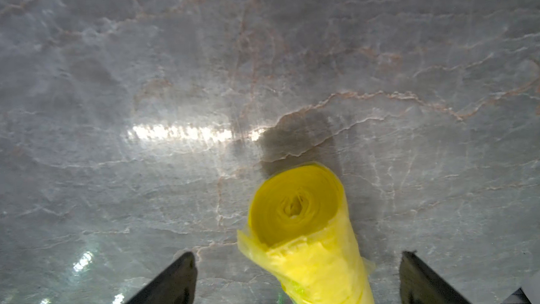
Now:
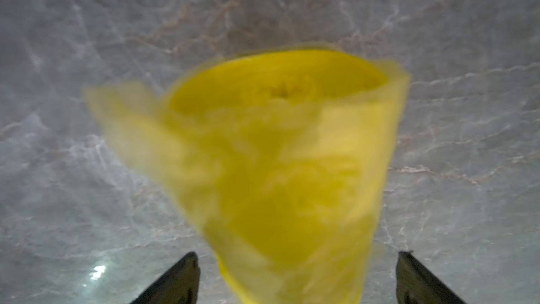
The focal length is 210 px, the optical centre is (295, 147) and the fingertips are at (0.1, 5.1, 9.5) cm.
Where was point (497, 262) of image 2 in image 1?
[481, 223]
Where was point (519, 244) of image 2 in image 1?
[503, 202]
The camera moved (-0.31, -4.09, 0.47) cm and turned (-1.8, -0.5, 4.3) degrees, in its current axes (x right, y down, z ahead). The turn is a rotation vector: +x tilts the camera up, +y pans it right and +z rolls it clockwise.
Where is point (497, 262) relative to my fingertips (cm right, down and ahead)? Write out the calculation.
In image 1: (481, 223)
Lens distortion: small
Corrected for the turn = (481, 223) rotated by (1.8, 0.5, -4.3) degrees = (487, 202)
Parallax in y = 202 - 262 = -60 px
Pixels from centre = 202 - 147 = 55 px
Depth = (focal length × move down - pixels from centre × move ahead) / parallax = (210 × (-4.09) - 55 × 0.47) / (-60) = (-858.9 - 25.85) / (-60) = -884.75 / (-60) = 14.7 cm
Right of the camera ≈ 14.2 cm
Down from the camera ≈ 7.5 cm
From the fingertips = (right, down, depth) - fingertips = (14.2, 7.5, 14.7) - (0.1, 5.1, 9.5) = (14.1, 2.4, 5.2) cm
Between the fingers? no
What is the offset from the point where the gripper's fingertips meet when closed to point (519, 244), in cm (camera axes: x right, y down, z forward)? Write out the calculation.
In image 1: (503, 202)
Lens distortion: small
Corrected for the turn = (503, 202) rotated by (1.8, 0.5, -4.3) degrees = (509, 180)
Parallax in y = 180 - 244 = -64 px
Pixels from centre = 180 - 147 = 33 px
Depth = (focal length × move down - pixels from centre × move ahead) / parallax = (210 × (-4.09) - 33 × 0.47) / (-64) = (-858.9 - 15.51) / (-64) = -874.41 / (-64) = 13.7 cm
Right of the camera ≈ 14.7 cm
Down from the camera ≈ 6.0 cm
From the fingertips = (right, down, depth) - fingertips = (14.7, 6.0, 13.7) - (0.1, 5.1, 9.5) = (14.6, 0.9, 4.2) cm
Between the fingers? no
